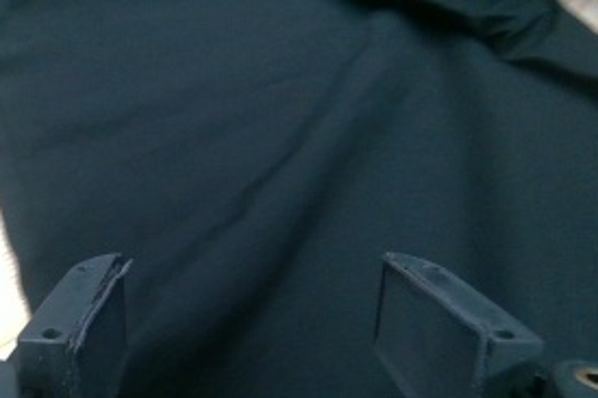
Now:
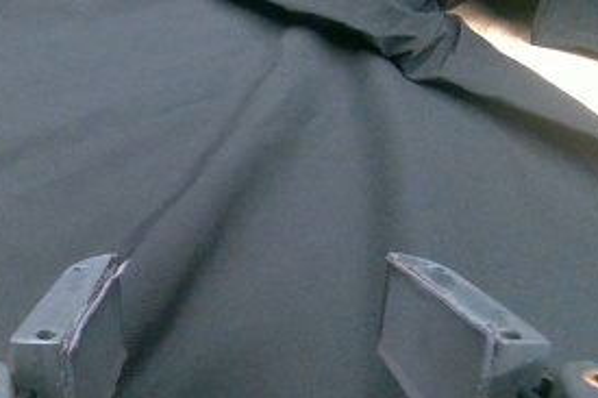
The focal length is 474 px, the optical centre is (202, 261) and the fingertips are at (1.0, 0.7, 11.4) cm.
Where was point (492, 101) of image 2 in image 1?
[591, 80]
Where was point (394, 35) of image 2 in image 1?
[490, 16]
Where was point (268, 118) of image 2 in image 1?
[361, 95]
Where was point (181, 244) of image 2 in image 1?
[271, 224]
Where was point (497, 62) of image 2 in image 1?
[595, 42]
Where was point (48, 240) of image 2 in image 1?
[152, 205]
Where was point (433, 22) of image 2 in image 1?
[532, 3]
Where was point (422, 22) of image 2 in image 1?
[519, 3]
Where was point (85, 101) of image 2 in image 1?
[183, 75]
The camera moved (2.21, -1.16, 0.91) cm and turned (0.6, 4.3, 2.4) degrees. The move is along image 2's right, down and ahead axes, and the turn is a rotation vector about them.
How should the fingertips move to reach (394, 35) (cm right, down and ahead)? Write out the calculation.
Match in image 1: (490, 16)
Lens distortion: small
Without the rotation = (490, 16) rotated by (-0.6, -4.3, -2.4) degrees = (432, 21)
Shift in x = 432 - 394 = 38 px
Pixels from centre = 432 - 202 = 230 px
Depth = (focal length * move right - pixels from centre * move ahead) / shift = (474 * 2.21 - 230 * 0.91) / 38 = (1047.54 - 209.3) / 38 = 838.24 / 38 = 22.1 cm
Right of the camera = (x - centre x) * depth / focal length = (394 - 202) * 22.1 / 474 = 9.0 cm
Down from the camera = (y - centre y) * depth / focal length = (35 - 261) * 22.1 / 474 = -10.5 cm
Offset = (right, down, depth) - fingertips = (9.0, -10.5, 22.1) - (1.0, 0.7, 11.4) = (8.0, -11.2, 10.7) cm
Would the fingertips close on that exact spot? no
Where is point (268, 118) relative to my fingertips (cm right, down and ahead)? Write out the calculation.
Match in image 1: (361, 95)
Lens distortion: small
Without the rotation = (361, 95) rotated by (-0.6, -4.3, -2.4) degrees = (315, 98)
Shift in x = 315 - 268 = 47 px
Pixels from centre = 315 - 202 = 113 px
Depth = (focal length * move right - pixels from centre * move ahead) / shift = (474 * 2.21 - 113 * 0.91) / 47 = (1047.54 - 102.83) / 47 = 944.71 / 47 = 20.1 cm
Right of the camera = (x - centre x) * depth / focal length = (268 - 202) * 20.1 / 474 = 2.8 cm
Down from the camera = (y - centre y) * depth / focal length = (118 - 261) * 20.1 / 474 = -6.1 cm
Offset = (right, down, depth) - fingertips = (2.8, -6.1, 20.1) - (1.0, 0.7, 11.4) = (1.8, -6.8, 8.7) cm
Would the fingertips close on that exact spot? no
